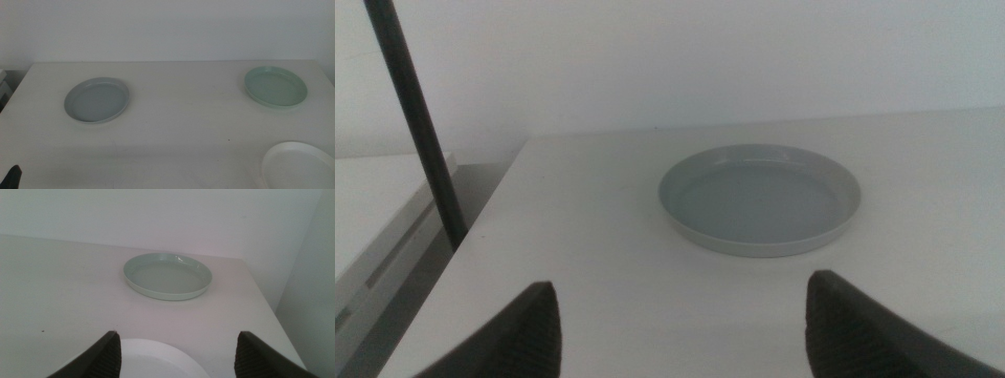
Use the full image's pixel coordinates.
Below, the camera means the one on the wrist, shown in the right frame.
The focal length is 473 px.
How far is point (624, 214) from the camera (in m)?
0.46
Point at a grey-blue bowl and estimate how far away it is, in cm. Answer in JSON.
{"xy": [760, 198], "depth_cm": 46.2}
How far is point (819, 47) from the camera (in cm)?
58.0
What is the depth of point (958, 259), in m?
0.36
